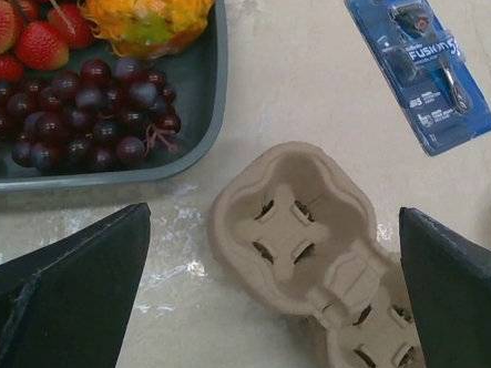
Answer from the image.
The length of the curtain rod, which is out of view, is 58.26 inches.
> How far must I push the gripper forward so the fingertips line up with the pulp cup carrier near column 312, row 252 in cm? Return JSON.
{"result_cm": 7.9}
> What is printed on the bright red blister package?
The package is blue, not red, and reads "FUSION".
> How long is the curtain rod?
The curtain rod is 58.26 inches long.
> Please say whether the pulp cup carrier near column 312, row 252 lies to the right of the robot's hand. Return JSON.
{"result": true}
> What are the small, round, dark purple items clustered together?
They are a bunch of grapes, possibly artificial ones.
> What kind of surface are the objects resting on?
They are resting on a pale, off-white surface with some scuffs and shiny marks.
